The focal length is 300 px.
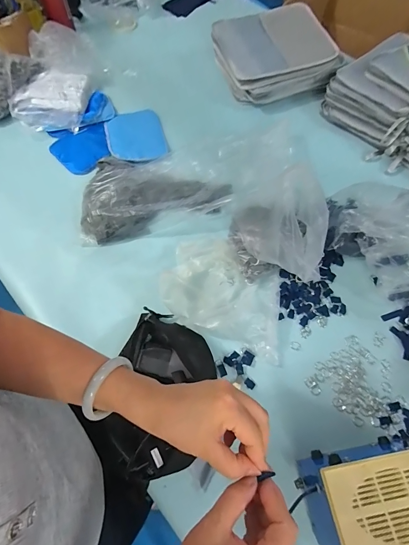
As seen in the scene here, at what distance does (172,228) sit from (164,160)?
17.0cm

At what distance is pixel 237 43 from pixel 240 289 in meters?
0.699

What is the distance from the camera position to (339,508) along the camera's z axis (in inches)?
15.06

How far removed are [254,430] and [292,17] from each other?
1.008 metres

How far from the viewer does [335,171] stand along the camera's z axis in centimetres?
76.9

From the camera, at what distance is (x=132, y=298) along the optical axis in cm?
63.0

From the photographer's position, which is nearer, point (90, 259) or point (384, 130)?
point (90, 259)

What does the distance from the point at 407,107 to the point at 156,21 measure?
2.707 ft

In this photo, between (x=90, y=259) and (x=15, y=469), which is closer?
(x=15, y=469)

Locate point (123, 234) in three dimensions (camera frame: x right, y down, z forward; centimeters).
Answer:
(-17.9, -8.3, 67.3)

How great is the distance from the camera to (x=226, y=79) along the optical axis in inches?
36.55

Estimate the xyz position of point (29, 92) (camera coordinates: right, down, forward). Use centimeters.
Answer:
(-46.2, -47.5, 80.1)

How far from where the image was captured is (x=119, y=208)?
64.9 centimetres

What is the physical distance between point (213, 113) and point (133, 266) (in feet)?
2.082

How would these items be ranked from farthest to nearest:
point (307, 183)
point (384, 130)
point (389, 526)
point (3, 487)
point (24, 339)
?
1. point (384, 130)
2. point (307, 183)
3. point (389, 526)
4. point (24, 339)
5. point (3, 487)

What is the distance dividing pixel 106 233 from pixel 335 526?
0.617 m

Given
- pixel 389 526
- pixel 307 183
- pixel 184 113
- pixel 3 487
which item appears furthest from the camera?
pixel 184 113

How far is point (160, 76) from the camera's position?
94.3cm

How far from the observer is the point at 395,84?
741 mm

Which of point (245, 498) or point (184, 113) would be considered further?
point (184, 113)

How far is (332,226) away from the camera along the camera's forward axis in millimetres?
605

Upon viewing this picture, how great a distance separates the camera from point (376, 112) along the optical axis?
0.749 metres

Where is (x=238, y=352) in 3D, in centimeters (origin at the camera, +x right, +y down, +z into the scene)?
(6.6, 15.5, 58.3)
